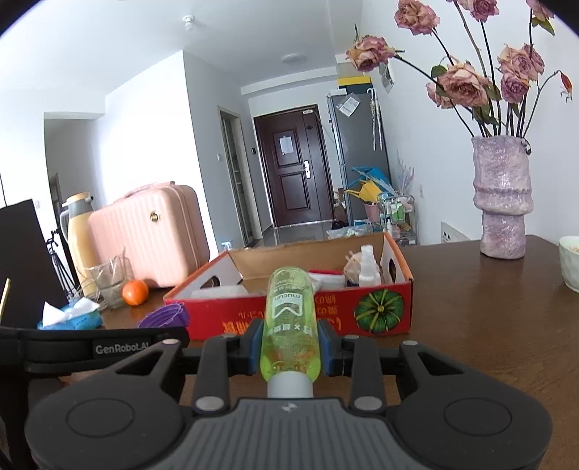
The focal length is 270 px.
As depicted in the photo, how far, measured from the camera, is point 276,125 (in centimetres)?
438.4

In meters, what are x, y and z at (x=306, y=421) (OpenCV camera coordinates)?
(0.003, 0.034, 0.051)

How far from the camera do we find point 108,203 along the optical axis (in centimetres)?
299.5

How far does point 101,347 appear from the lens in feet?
0.328

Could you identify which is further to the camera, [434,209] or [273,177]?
[273,177]

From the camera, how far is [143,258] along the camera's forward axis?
57.0cm

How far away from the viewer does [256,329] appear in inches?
4.59

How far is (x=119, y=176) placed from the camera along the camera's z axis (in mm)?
2827

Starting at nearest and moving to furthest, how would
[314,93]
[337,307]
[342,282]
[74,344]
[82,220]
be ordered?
[74,344] → [337,307] → [342,282] → [82,220] → [314,93]

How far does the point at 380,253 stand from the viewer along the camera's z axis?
0.492 m

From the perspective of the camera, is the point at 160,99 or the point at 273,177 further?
the point at 273,177

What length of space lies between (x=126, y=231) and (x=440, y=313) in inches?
25.58

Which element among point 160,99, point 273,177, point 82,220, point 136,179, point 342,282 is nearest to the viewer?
point 342,282

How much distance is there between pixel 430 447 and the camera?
3.8cm

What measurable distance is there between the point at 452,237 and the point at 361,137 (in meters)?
1.951

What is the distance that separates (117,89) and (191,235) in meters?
3.516

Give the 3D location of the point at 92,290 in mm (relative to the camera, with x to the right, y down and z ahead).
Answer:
(-582, 86, 633)

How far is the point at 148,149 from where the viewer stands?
8.673 ft

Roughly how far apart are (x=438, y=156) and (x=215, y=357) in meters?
1.524

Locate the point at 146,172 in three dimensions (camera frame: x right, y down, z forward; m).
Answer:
(-1.707, -1.052, 2.750)

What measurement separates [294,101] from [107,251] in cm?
455.3

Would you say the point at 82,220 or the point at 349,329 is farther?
the point at 82,220

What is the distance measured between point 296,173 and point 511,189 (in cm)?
452.1
